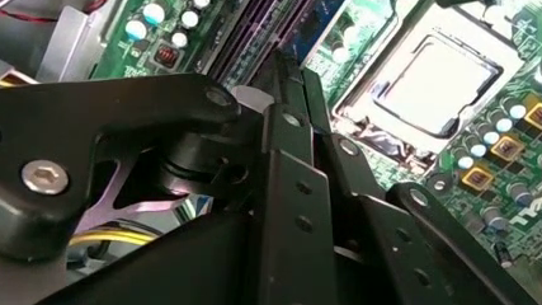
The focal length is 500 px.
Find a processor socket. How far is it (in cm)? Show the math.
Location: (444, 62)
Edges: (378, 149), (480, 21)
Apparent span = √((480 - 378)² + (149 - 21)²) = 164 px
Real span ≈ 6.5 cm
Distance = focal length · real span / apparent span = 500 · 6.5 / 164 = 19.8 cm
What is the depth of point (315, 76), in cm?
16.4
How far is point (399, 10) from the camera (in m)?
0.186
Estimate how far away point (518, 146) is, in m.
0.206
